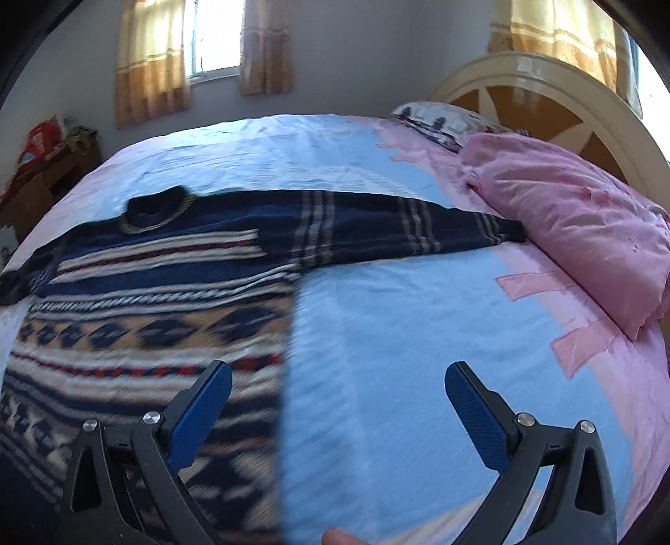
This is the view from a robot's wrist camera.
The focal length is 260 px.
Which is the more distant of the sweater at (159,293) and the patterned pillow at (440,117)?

patterned pillow

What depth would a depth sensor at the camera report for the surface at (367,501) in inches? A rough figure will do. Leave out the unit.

5

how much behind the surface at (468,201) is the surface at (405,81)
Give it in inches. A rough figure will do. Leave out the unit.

44

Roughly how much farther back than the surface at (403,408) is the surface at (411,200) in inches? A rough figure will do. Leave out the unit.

9

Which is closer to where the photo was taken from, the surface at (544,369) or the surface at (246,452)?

surface at (246,452)

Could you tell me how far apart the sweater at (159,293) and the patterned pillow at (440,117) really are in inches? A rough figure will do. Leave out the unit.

41

